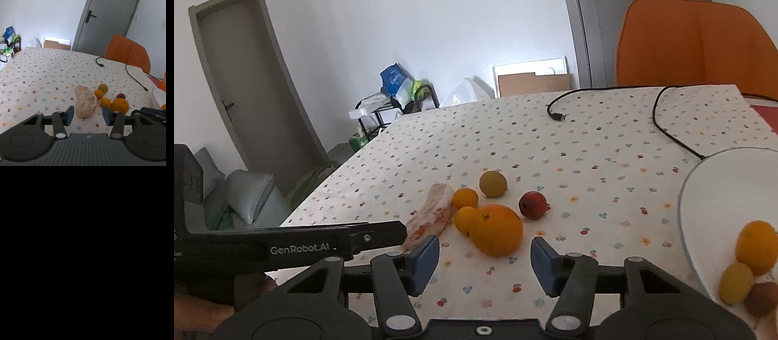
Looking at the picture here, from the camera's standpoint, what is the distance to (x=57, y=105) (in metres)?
0.181

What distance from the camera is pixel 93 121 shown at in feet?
0.568

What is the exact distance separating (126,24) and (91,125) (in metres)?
1.790

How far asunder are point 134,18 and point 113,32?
1.672 feet

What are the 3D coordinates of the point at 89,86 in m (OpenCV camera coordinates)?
(0.019, 0.010, 0.258)

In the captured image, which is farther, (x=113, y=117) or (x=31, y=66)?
(x=31, y=66)

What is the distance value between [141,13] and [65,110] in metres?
1.752

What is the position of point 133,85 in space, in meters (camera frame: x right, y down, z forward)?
(0.196, 0.009, 0.332)

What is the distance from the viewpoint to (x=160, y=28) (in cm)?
72.1

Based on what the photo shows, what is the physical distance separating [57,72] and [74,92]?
0.289 feet

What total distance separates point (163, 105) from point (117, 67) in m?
0.277

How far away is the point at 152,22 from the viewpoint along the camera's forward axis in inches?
33.11

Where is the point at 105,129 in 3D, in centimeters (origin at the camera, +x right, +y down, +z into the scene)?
(4.2, 8.8, 16.3)

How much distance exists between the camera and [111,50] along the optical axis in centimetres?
59.7

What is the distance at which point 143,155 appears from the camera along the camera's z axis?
33 millimetres

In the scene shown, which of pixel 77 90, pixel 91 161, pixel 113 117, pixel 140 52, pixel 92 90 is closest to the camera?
pixel 91 161

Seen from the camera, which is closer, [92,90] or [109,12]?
[92,90]

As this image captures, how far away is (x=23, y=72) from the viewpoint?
0.754ft

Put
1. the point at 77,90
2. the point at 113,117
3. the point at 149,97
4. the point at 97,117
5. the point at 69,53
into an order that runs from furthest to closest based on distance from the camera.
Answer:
the point at 69,53 > the point at 149,97 > the point at 77,90 > the point at 97,117 > the point at 113,117

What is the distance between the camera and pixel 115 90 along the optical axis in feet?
0.903

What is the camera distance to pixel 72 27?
134.1 centimetres

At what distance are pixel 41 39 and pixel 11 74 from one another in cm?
146.3

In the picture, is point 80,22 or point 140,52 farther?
point 80,22
